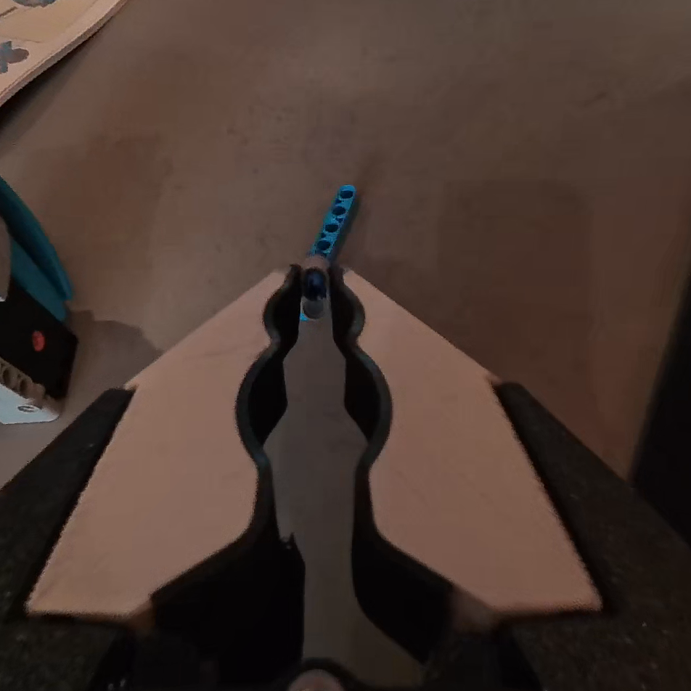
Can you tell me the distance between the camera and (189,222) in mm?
230

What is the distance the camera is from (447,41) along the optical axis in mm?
258

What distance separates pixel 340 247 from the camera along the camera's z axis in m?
0.214

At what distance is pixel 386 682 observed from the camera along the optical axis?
0.152m

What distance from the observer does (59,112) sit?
27.4cm

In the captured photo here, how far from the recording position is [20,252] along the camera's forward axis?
0.183m

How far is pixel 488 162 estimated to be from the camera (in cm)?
22.2

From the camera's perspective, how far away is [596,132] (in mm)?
222

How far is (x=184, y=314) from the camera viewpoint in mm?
210
